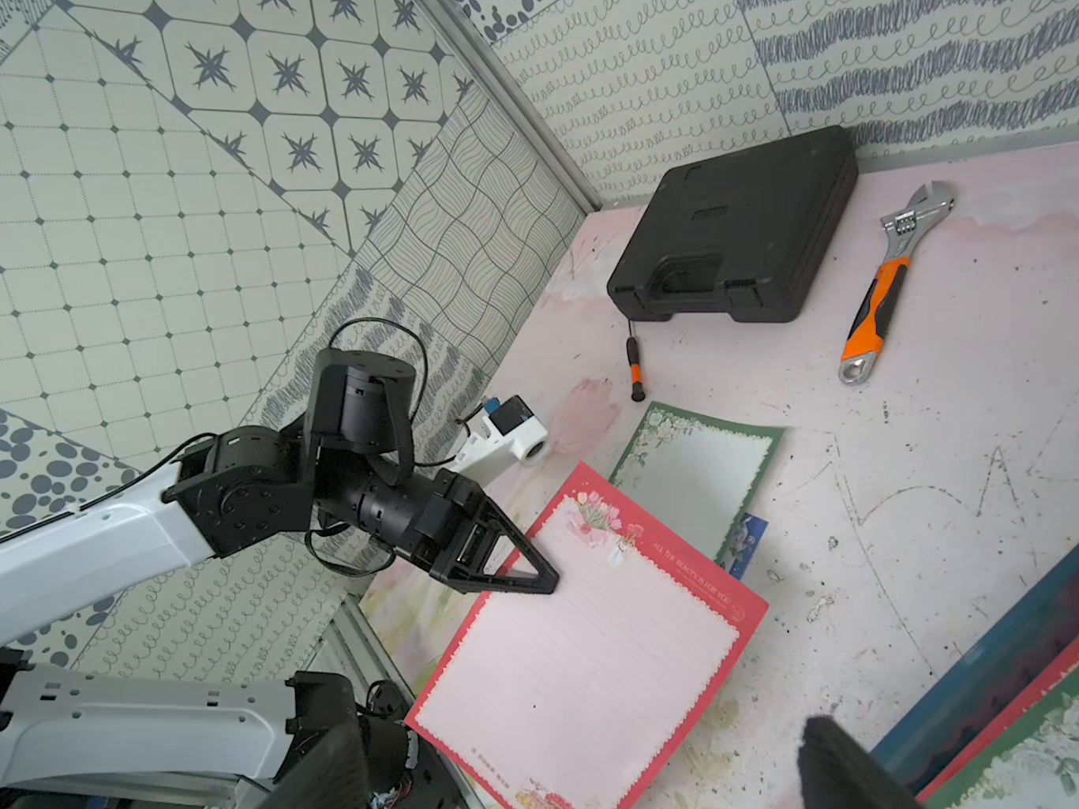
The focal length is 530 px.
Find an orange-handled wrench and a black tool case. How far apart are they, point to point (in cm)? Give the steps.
Orange-handled wrench: pixel (904, 225), depth ≈ 47.9 cm
Black tool case: pixel (741, 215), depth ≈ 54.5 cm
Gap in the image plane ≈ 13.2 cm
Depth gap = 54.5 − 47.9 = 6.6 cm
Straight-line distance = √(gap in the image plane² + depth gap²) = √(13.2² + 6.6²) = 14.8 cm
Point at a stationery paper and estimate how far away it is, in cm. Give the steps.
Position in the image: (578, 679)
Opposite edges: (487, 791), (680, 537)
Size in pixels = √((680 − 487)² + (791 − 537)²) = 319 px
Physical size ≈ 22.0 cm
Distance from the camera = focal length × physical size ÷ size in pixels = 530 × 22.0 ÷ 319 = 36.6 cm
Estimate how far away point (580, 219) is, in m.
0.94
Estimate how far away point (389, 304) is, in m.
0.77
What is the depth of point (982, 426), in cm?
37.7
